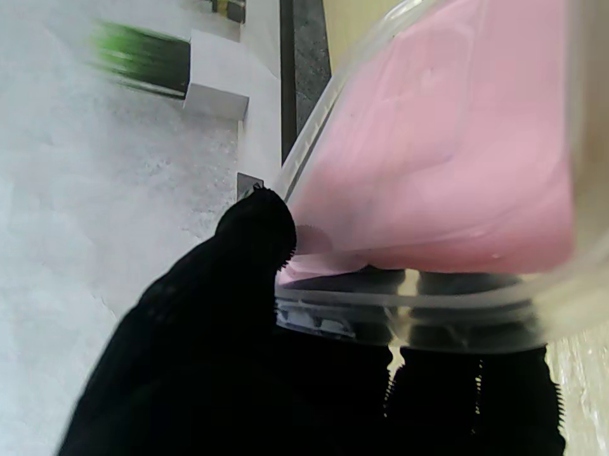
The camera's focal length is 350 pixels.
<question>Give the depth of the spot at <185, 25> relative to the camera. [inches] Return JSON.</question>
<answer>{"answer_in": 19}</answer>
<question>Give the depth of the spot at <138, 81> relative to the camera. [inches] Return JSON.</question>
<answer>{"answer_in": 18}</answer>
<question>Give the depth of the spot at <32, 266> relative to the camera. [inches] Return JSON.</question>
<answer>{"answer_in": 14}</answer>
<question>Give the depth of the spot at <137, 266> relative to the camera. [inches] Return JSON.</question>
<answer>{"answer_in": 16}</answer>
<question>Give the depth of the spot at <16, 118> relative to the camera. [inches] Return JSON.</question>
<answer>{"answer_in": 15}</answer>
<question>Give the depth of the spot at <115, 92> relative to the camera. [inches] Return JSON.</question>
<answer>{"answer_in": 17}</answer>
